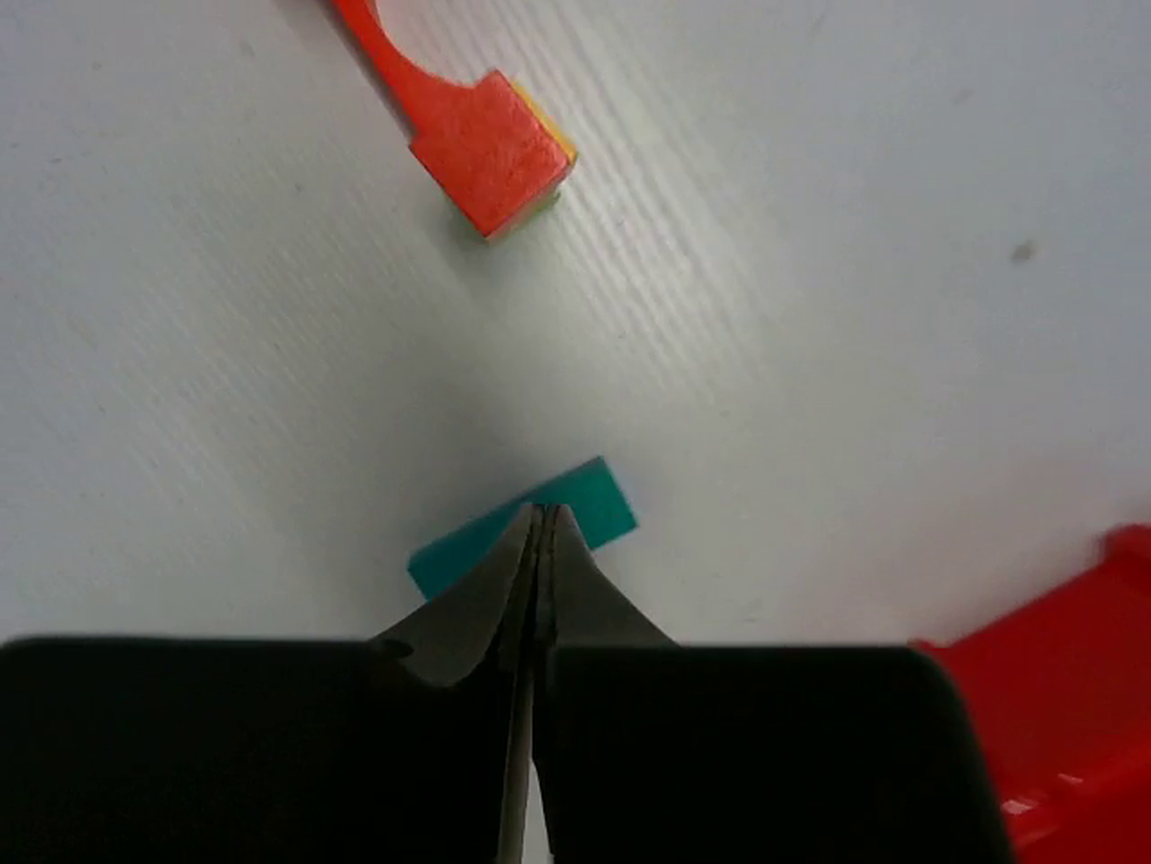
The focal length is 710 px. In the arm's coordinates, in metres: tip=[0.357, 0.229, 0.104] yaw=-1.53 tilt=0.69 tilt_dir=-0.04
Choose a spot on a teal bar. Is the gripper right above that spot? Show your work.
Teal bar: pixel (588, 490)
Spot straight below the gripper: (540, 438)
Gap right in the image ~ 0.015 m
Gap up in the image ~ -0.016 m
Image right, in the arm's axes = (cos(yaw), sin(yaw)) = (cos(-1.53), sin(-1.53)) = (0.041, -0.999)
Image up, in the arm's axes = (-sin(yaw), cos(yaw)) = (0.999, 0.041)
Move = gap right * image right + gap up * image up = 0.015 * (0.041, -0.999) + (-0.016) * (0.999, 0.041) = (-0.015, -0.016) m
Goal = tip + move = (0.357, 0.229) + (-0.015, -0.016) = (0.342, 0.213) m
Length of the move = sqrt((-0.015)**2 + (-0.016)**2) = 0.022 m
Lined up (within 0.02 m)? 0.022 >= 0.02, so no
